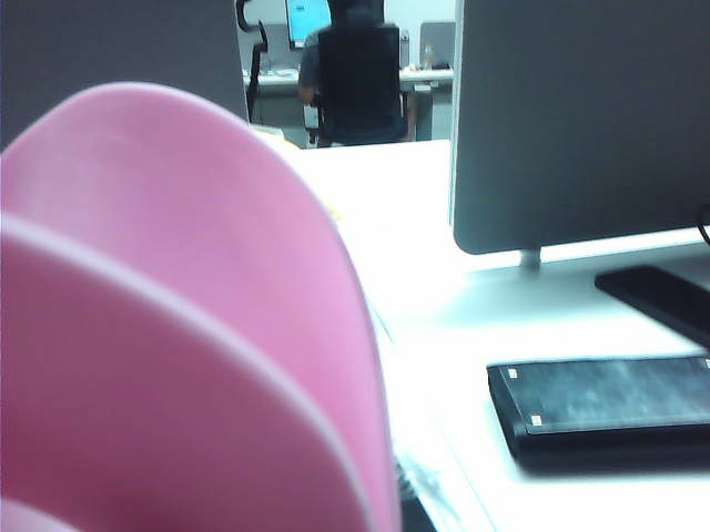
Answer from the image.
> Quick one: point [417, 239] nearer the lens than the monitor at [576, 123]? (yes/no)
No.
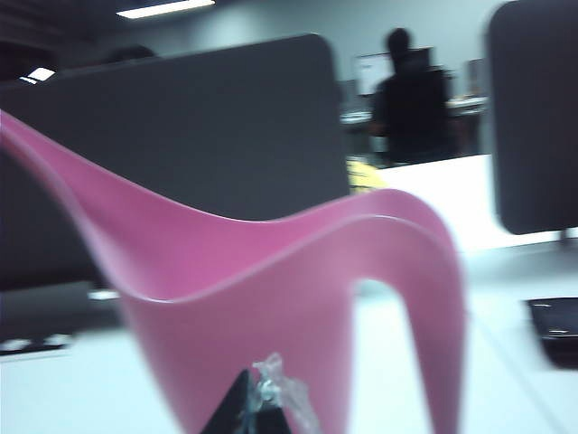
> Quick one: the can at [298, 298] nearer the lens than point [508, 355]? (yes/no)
Yes.
